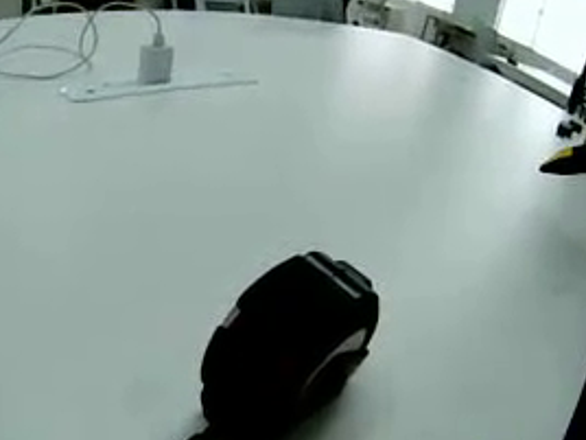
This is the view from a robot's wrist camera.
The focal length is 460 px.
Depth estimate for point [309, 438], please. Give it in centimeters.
22.0

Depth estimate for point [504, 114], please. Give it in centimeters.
97.2

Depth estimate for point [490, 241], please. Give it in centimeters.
44.3

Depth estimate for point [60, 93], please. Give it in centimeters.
49.4

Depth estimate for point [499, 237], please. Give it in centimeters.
45.6

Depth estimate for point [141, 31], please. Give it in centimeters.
81.1

